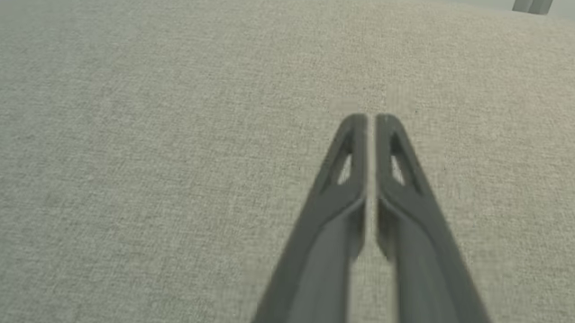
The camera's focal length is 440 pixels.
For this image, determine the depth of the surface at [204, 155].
25.2 centimeters
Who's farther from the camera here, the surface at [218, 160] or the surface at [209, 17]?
the surface at [209, 17]
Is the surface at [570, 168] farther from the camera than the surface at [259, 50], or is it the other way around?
the surface at [259, 50]
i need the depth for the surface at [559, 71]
31.5 centimeters
